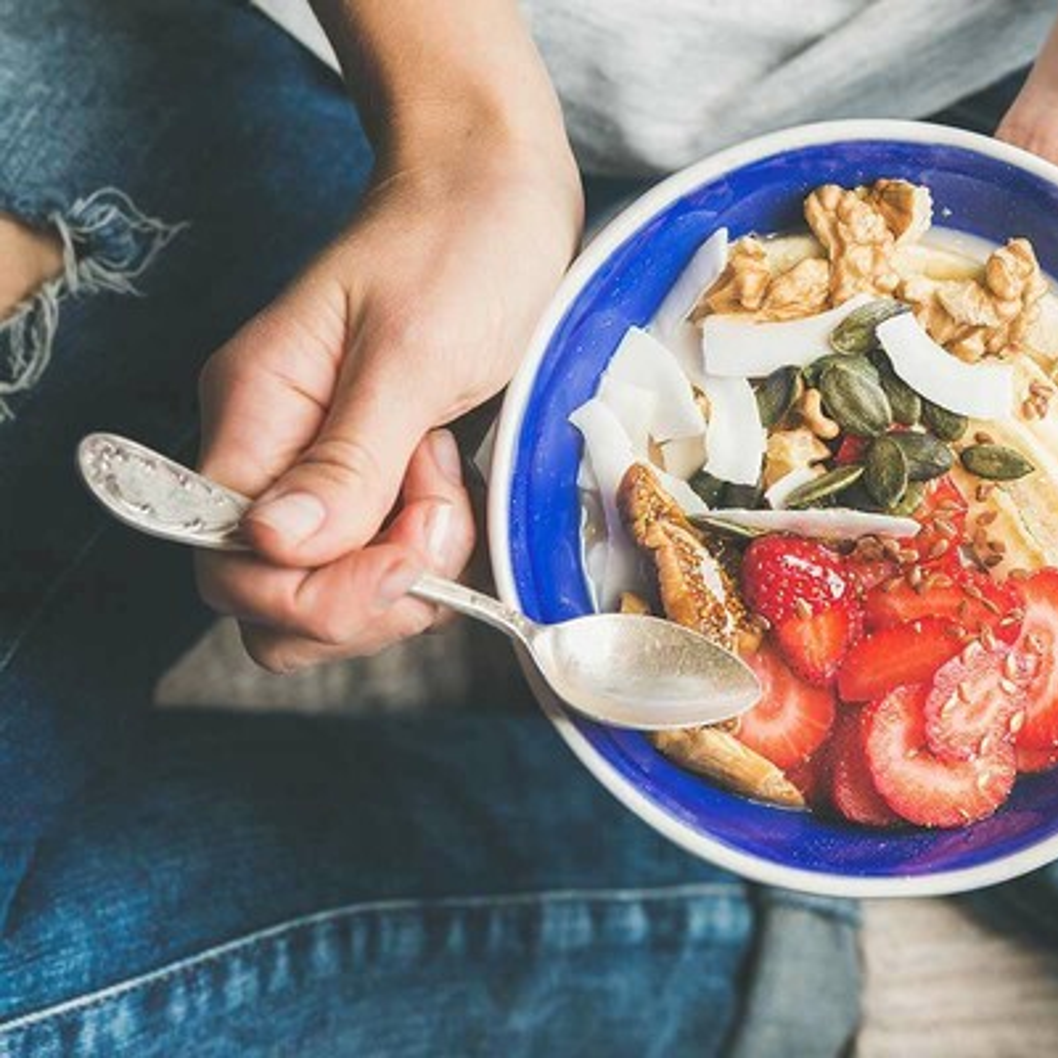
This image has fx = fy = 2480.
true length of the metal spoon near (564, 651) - 145 mm
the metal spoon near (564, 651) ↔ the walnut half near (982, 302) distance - 115 mm
